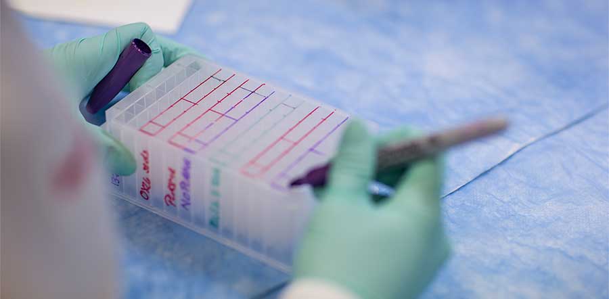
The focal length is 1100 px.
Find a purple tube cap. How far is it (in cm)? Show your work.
Pixel: (119, 75)
Edges: (88, 112), (145, 42)
Size in the image = √((145 − 88)² + (112 − 42)²) = 90 px
Physical size ≈ 5.6 cm
Depth = focal length × physical size / size in the image = 1100 × 5.6 / 90 = 68.4 cm
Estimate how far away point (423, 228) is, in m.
0.59
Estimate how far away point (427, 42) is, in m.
0.89
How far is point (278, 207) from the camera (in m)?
0.62
